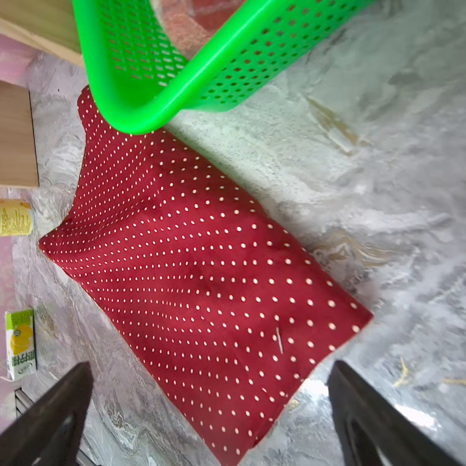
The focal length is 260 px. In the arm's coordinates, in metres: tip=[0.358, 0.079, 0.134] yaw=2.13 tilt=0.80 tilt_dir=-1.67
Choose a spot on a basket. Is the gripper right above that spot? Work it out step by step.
Basket: at (145, 81)
Spot straight below the gripper: (306, 308)
Gap right in the image ≈ -0.106 m
Gap up in the image ≈ 0.155 m
Image right, in the arm's axes = (cos(yaw), sin(yaw)) = (cos(2.13), sin(2.13)) = (-0.531, 0.848)
Image up, in the arm's axes = (-sin(yaw), cos(yaw)) = (-0.848, -0.531)
Move = gap right * image right + gap up * image up = -0.106 * (-0.531, 0.848) + 0.155 * (-0.848, -0.531) = (-0.075, -0.172) m
New position = tip + move = (0.358, 0.079) + (-0.075, -0.172) = (0.283, -0.093) m
Length of the move = sqrt((-0.075)^2 + (-0.172)^2) = 0.188 m
Lined up (within 0.02 m)? 0.188 >= 0.02, so no
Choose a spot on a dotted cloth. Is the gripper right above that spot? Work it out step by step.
Dotted cloth: at (227, 311)
Spot straight below the gripper: (306, 308)
Gap right in the image ≈ -0.064 m
Gap up in the image ≈ -0.015 m
Image right, in the arm's axes = (cos(yaw), sin(yaw)) = (cos(2.13), sin(2.13)) = (-0.531, 0.848)
Image up, in the arm's axes = (-sin(yaw), cos(yaw)) = (-0.848, -0.531)
Move = gap right * image right + gap up * image up = -0.064 * (-0.531, 0.848) + (-0.015) * (-0.848, -0.531) = (0.047, -0.046) m
New position = tip + move = (0.358, 0.079) + (0.047, -0.046) = (0.405, 0.033) m
Length of the move = sqrt(0.047^2 + (-0.046)^2) = 0.066 m
Lined up (within 0.02 m)? 0.066 >= 0.02, so no
